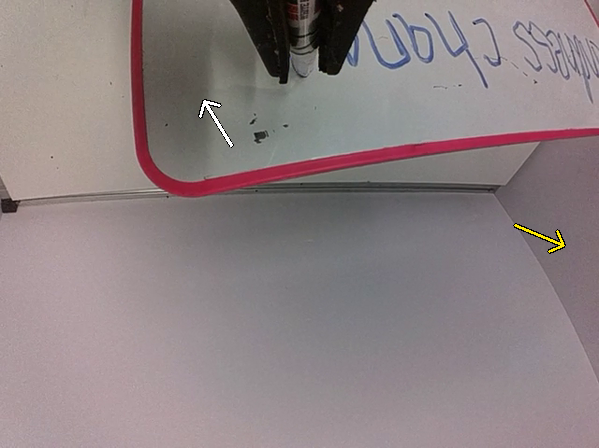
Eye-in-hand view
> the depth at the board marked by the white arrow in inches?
5.5
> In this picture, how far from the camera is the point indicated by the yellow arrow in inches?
25.1
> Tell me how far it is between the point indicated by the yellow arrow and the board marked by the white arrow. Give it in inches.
34.1
